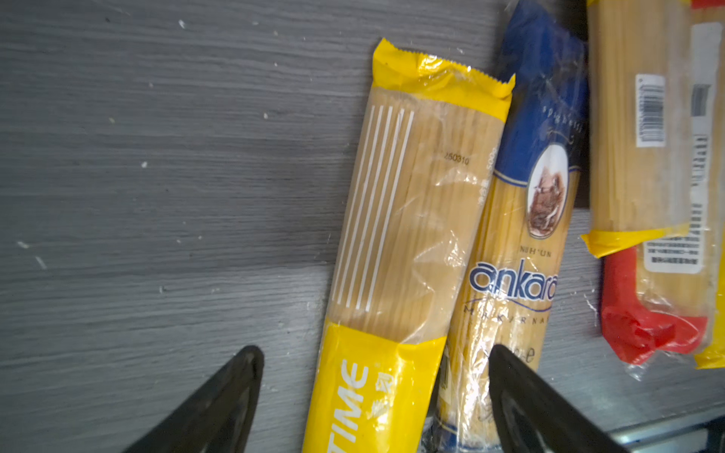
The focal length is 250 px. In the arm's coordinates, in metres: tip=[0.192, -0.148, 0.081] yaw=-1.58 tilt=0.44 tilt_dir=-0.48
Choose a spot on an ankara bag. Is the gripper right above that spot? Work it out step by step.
Ankara bag: at (522, 274)
Spot straight below the gripper: (350, 308)
Offset right in the picture ≈ 0.109 m
Offset up in the picture ≈ 0.011 m
Picture right, in the arm's axes = (cos(yaw), sin(yaw)) = (cos(-1.58), sin(-1.58)) = (-0.009, -1.000)
Picture up, in the arm's axes = (-sin(yaw), cos(yaw)) = (1.000, -0.009)
Move = offset right × picture right + offset up × picture up = 0.109 × (-0.009, -1.000) + 0.011 × (1.000, -0.009) = (0.010, -0.109) m
Target = tip + move = (0.192, -0.148) + (0.010, -0.109) = (0.202, -0.257) m
Distance to move = √(0.010² + (-0.109)²) = 0.109 m
Lined up (within 0.02 m)? 0.109 ≥ 0.02, so no
